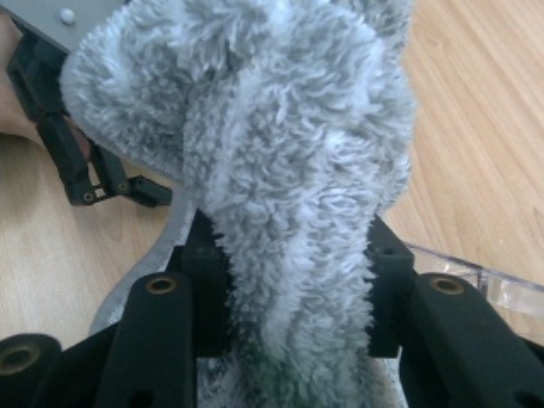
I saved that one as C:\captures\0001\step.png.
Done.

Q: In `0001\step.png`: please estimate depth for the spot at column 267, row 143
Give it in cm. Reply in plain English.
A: The spot at column 267, row 143 has a depth from the camera of 7.1 centimeters.
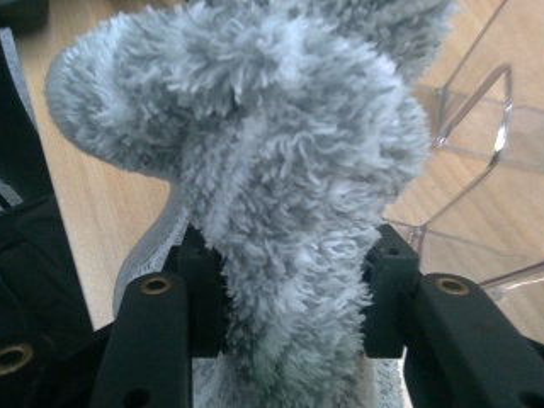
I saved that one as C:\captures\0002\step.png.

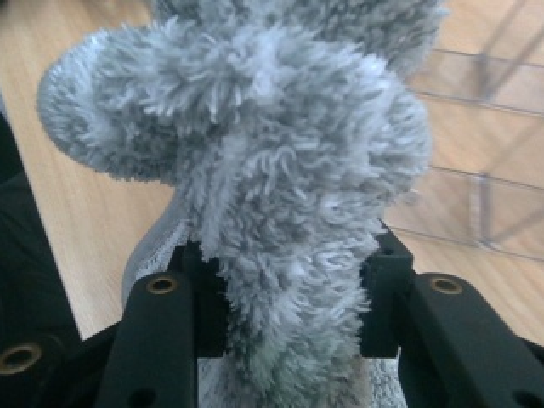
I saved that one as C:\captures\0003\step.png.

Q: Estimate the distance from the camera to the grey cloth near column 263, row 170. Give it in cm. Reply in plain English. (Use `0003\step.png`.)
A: From the lens, the grey cloth near column 263, row 170 is about 6.7 centimeters away.
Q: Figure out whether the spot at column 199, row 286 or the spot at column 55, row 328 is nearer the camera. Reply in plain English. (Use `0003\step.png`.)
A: In the comparison between the spot at column 55, row 328 and the spot at column 199, row 286, the closer to the camera is the spot at column 199, row 286.
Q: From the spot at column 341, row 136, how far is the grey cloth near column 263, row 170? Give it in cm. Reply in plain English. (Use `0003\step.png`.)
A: Between the spot at column 341, row 136 and the grey cloth near column 263, row 170, the distance is 1.5 centimeters.
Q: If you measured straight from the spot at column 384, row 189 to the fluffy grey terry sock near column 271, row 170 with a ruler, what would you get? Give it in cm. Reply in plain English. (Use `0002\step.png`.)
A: The spot at column 384, row 189 and the fluffy grey terry sock near column 271, row 170 sit about 2.3 centimeters from each other.
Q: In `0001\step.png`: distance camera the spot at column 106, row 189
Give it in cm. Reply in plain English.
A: The depth of the spot at column 106, row 189 is 22.0 centimeters.
